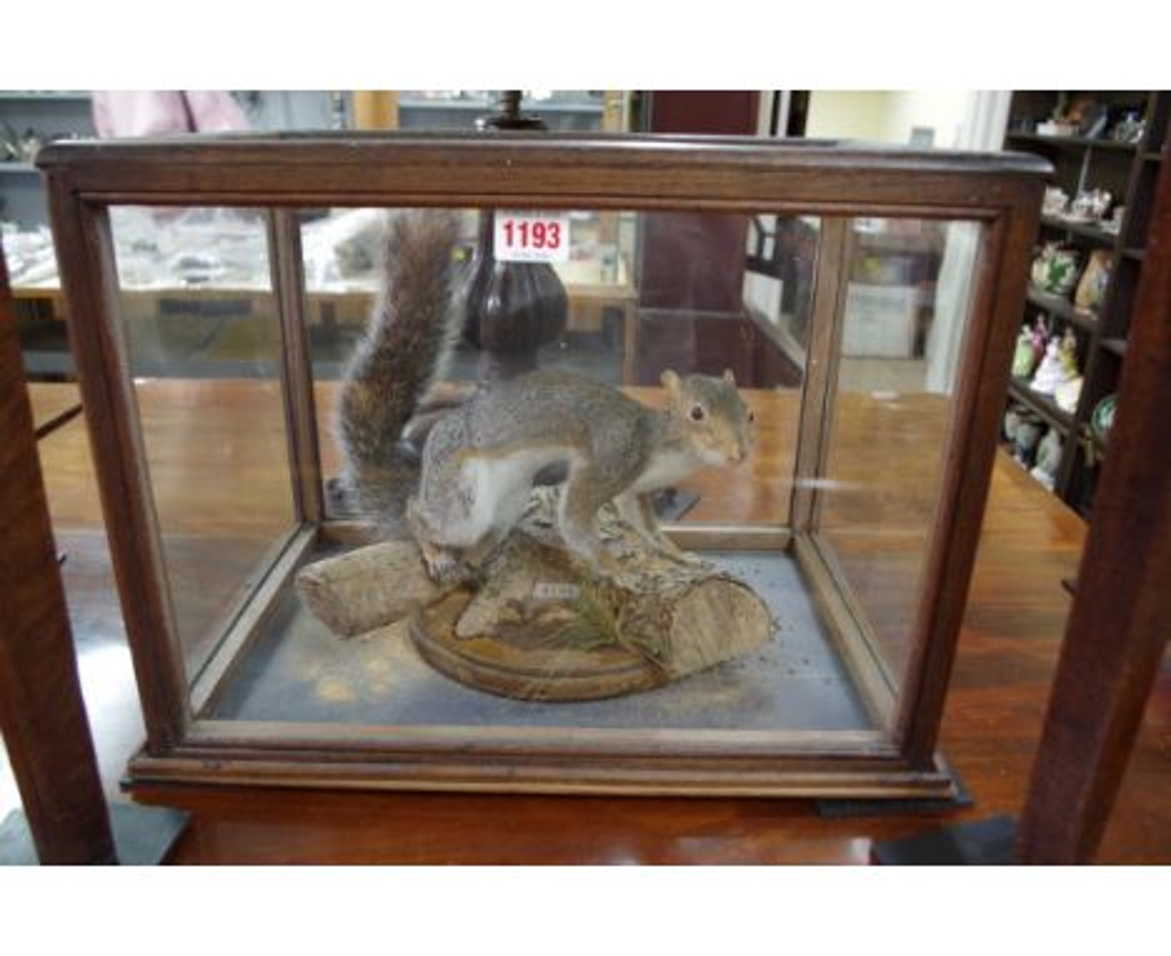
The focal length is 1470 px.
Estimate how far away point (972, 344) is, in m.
0.709
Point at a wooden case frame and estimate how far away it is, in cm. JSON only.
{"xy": [549, 186], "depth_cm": 67.3}
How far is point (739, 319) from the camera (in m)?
0.940
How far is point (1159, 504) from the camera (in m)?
0.585
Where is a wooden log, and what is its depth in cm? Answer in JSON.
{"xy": [549, 609], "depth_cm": 88.2}
